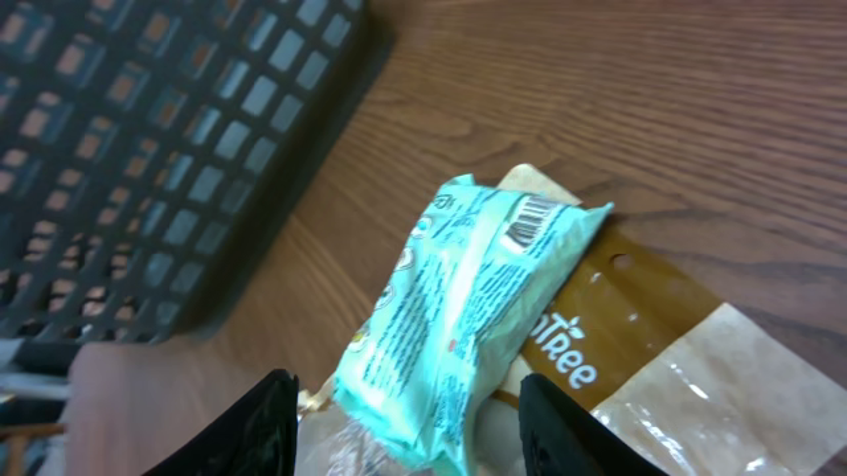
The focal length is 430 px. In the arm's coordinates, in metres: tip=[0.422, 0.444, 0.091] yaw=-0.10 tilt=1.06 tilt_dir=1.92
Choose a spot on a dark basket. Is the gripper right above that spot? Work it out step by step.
Dark basket: at (178, 99)
Going straight down, the gripper lands at: (576, 421)
Offset right in the image ≈ -0.179 m
Offset up in the image ≈ 0.185 m
Image right, in the arm's axes = (cos(yaw), sin(yaw)) = (cos(-0.10), sin(-0.10)) = (0.995, -0.100)
Image up, in the arm's axes = (-sin(yaw), cos(yaw)) = (0.100, 0.995)
Move = offset right × image right + offset up × image up = -0.179 × (0.995, -0.100) + 0.185 × (0.100, 0.995) = (-0.160, 0.202) m
New position = tip + move = (0.422, 0.444) + (-0.160, 0.202) = (0.262, 0.646) m
Length of the move = √((-0.160)² + 0.202²) = 0.258 m
Lined up (within 0.02 m)? 0.258 ≥ 0.02, so no
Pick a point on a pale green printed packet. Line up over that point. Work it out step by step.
Pale green printed packet: at (498, 242)
Going straight down, the gripper lands at: (576, 421)
Offset right in the image ≈ -0.007 m
Offset up in the image ≈ 0.064 m
Image right, in the arm's axes = (cos(yaw), sin(yaw)) = (cos(-0.10), sin(-0.10)) = (0.995, -0.100)
Image up, in the arm's axes = (-sin(yaw), cos(yaw)) = (0.100, 0.995)
Move = offset right × image right + offset up × image up = -0.007 × (0.995, -0.100) + 0.064 × (0.100, 0.995) = (-0.001, 0.064) m
New position = tip + move = (0.422, 0.444) + (-0.001, 0.064) = (0.421, 0.508) m
Length of the move = √((-0.001)² + 0.064²) = 0.064 m
Lined up before moving (within 0.02 m)? 0.064 ≥ 0.02, so no
